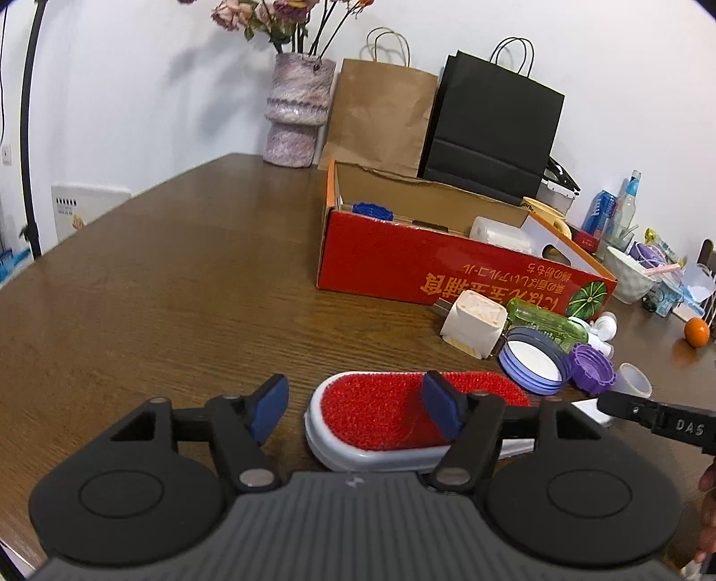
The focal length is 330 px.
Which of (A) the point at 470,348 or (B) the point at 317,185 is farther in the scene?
(B) the point at 317,185

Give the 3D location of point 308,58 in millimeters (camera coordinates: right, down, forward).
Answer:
(-91, -446, 500)

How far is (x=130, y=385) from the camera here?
15.4cm

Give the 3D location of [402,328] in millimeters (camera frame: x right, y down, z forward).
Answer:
(35, 23, 256)

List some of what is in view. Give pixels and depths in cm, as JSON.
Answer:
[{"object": "table", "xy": [178, 291], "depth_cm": 23.4}]

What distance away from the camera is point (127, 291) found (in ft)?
0.71

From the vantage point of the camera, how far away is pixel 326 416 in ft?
0.46

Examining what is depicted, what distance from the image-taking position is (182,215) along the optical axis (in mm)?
350

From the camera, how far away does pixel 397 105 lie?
0.59m

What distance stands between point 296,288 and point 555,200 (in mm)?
636

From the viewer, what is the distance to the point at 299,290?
27.0 centimetres

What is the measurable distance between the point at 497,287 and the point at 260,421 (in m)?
0.24

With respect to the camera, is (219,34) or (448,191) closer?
(448,191)

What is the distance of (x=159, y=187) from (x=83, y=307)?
11.70 inches

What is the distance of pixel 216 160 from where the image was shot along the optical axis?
59.4 cm

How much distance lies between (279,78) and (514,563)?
2.294ft

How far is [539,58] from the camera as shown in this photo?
539mm

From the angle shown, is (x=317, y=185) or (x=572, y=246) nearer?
(x=572, y=246)
